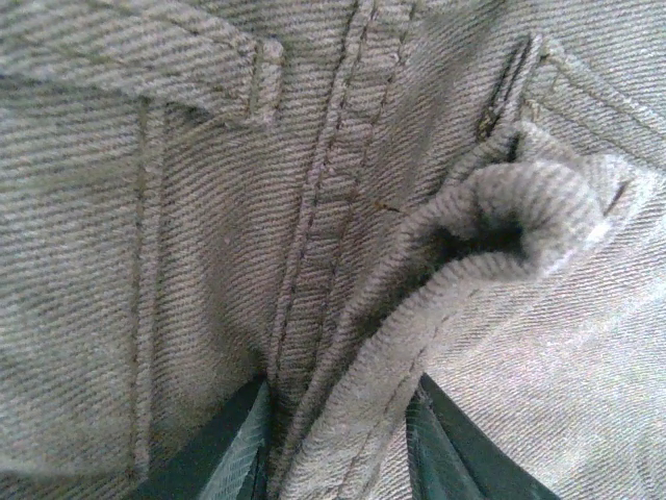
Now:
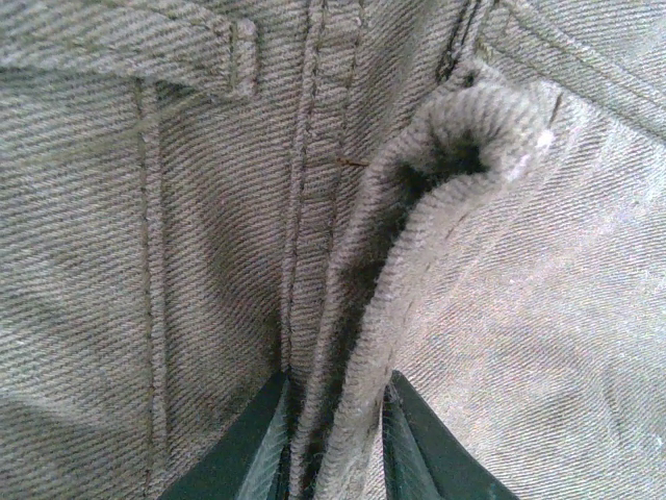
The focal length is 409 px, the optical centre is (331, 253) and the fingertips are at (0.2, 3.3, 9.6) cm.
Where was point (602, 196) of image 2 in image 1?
[657, 263]
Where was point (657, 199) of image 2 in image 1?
out of view
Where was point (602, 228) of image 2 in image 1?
[652, 295]
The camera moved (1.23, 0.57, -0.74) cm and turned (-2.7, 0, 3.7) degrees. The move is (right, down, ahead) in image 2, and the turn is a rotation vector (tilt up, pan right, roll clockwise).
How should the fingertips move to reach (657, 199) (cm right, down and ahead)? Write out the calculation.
Match in image 1: out of view, so can't triangulate
Estimated depth: about 12.4 cm
Right of the camera = (x - centre x) * depth / focal length = (657 - 331) * 12.4 / 409 = 9.9 cm
Down from the camera = (y - centre y) * depth / focal length = (199 - 253) * 12.4 / 409 = -1.6 cm
From the fingertips = (right, down, depth) - fingertips = (9.9, -1.6, 12.4) - (0.2, 3.3, 9.6) = (9.7, -4.9, 2.8) cm
Would closing now pinch that exact spot? no
